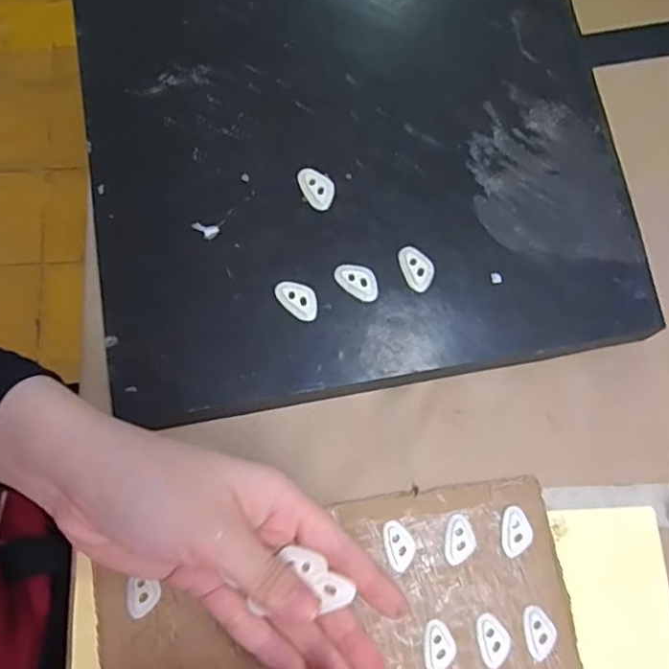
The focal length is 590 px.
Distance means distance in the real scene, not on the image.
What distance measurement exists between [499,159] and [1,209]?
1.045 meters

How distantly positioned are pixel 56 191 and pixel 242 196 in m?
0.938

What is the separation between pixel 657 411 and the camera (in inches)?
13.34

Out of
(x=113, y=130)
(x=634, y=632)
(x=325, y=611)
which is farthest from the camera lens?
(x=113, y=130)

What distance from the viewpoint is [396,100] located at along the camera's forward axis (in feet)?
1.157

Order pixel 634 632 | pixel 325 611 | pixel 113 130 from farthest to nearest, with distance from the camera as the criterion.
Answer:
pixel 113 130
pixel 634 632
pixel 325 611

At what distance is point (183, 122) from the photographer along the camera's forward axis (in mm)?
341

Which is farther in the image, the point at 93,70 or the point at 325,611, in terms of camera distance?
the point at 93,70

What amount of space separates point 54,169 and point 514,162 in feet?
3.395

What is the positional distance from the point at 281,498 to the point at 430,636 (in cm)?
12.6

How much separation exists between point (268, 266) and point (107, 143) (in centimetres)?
11.8

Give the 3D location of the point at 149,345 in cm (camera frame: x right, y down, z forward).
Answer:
(-9.8, 0.6, 31.1)

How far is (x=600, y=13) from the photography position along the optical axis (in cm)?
41.5

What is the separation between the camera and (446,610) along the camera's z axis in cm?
30.2

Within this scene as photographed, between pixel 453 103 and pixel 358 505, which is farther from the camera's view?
pixel 453 103

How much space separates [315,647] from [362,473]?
3.88 inches

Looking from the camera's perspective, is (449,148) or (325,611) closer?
(325,611)

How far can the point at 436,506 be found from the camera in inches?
12.47

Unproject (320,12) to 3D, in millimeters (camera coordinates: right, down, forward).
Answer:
(-8, -195, 364)

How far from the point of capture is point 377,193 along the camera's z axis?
0.340 m

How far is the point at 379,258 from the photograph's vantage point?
0.329 m

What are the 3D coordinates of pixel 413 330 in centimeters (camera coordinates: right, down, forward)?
(4.3, -0.2, 31.8)

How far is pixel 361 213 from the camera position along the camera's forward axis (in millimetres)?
336
